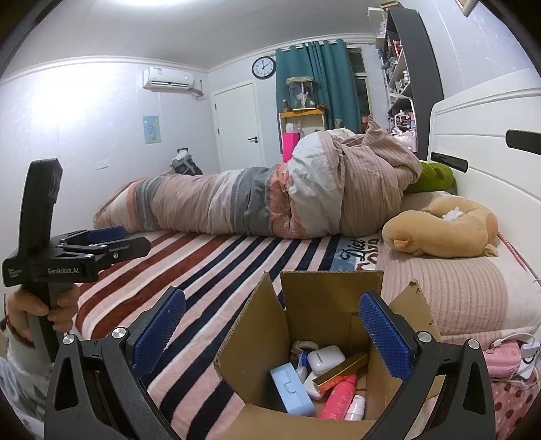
Query: Depth reading at the point at x=196, y=124? I need it in feet. Just the number.
Result: 9.8
Query: What's the depth to the point at x=272, y=133? I need it in feet. Just the number.
Result: 10.0
Query: Which is farther away in this picture, the point at x=248, y=142 or the point at x=329, y=244?
Result: point at x=248, y=142
Query: Camera-to-point at x=385, y=92 range? I need it in feet. Just the number.
Result: 6.8
Query: I want to know how far the point at x=221, y=341 is from the camera. I need it in feet. Just the number.
Result: 1.1
